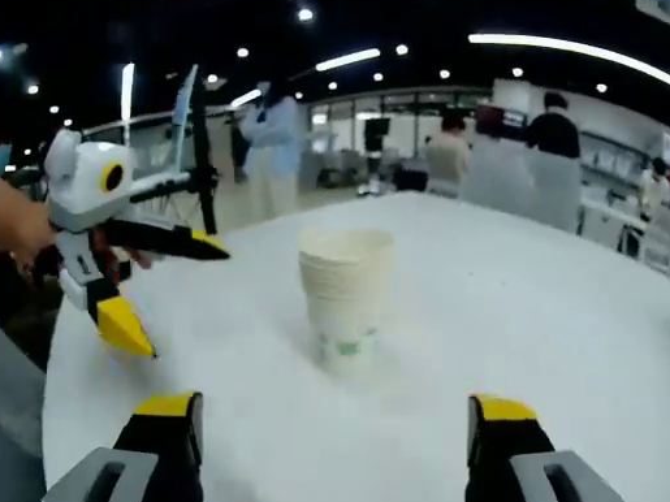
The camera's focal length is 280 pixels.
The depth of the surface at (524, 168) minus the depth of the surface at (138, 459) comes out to seventy-four centimetres.
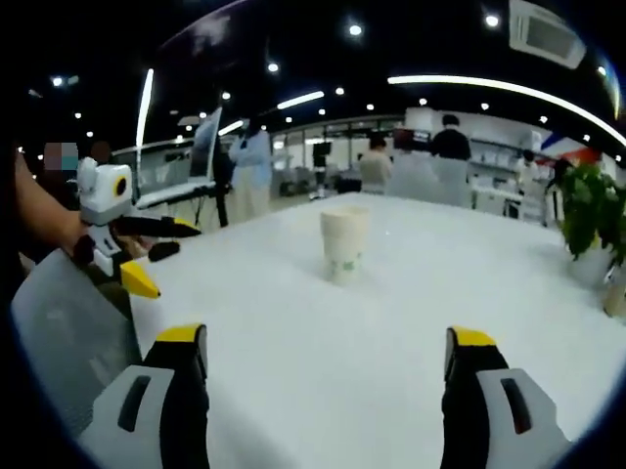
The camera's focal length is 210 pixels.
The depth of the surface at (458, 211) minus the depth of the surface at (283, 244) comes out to thirty-three centimetres.
